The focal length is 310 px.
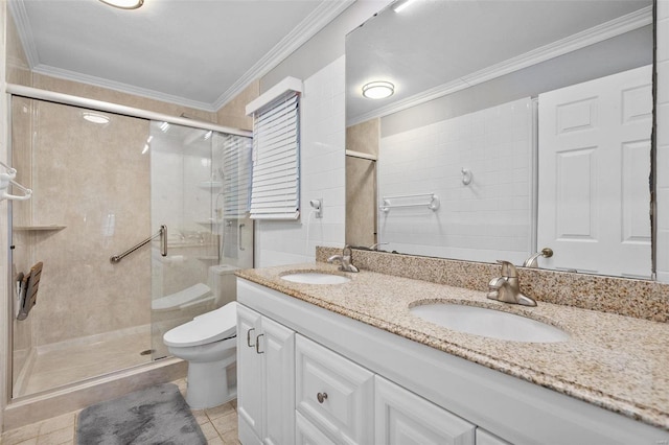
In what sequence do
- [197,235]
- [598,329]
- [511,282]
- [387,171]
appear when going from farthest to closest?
[197,235] > [387,171] > [511,282] > [598,329]

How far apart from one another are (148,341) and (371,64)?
2.94m

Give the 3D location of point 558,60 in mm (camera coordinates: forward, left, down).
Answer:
(1016, -730, -529)

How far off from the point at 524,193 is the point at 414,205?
479 mm

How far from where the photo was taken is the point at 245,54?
8.24 feet

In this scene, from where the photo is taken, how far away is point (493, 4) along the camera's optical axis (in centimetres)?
118

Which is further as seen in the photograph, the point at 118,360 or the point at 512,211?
the point at 118,360

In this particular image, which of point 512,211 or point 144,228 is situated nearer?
point 512,211

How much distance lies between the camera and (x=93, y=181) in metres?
2.84

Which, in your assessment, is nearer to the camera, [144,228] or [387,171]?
[387,171]

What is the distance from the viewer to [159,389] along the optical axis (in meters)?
2.13

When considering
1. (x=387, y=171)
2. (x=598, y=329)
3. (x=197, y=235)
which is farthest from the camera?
(x=197, y=235)

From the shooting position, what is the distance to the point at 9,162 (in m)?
1.85

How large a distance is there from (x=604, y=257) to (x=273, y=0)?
2.11 meters

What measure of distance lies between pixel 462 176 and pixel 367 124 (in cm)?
63

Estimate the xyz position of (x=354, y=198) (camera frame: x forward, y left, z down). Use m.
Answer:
(1.77, -0.12, -0.13)

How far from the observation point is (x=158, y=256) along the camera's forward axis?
8.25 ft

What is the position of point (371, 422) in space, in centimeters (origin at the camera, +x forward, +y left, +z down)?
(86, -10, 55)

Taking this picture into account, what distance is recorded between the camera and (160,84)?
9.89 ft

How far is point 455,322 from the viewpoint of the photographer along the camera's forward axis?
41.8 inches

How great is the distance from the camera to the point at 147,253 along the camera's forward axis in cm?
303

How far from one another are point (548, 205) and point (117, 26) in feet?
9.15

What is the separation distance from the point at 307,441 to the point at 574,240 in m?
1.12
